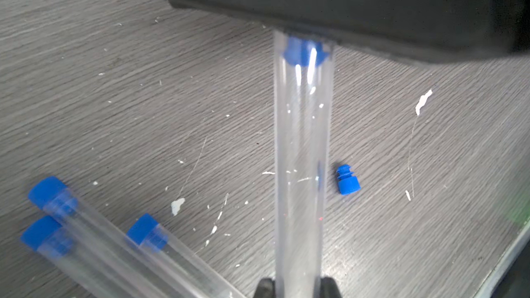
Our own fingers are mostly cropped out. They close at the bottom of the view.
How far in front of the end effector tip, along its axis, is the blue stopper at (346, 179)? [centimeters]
11.7
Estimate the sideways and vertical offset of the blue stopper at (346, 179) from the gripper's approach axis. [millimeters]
45 to the right, 34 down
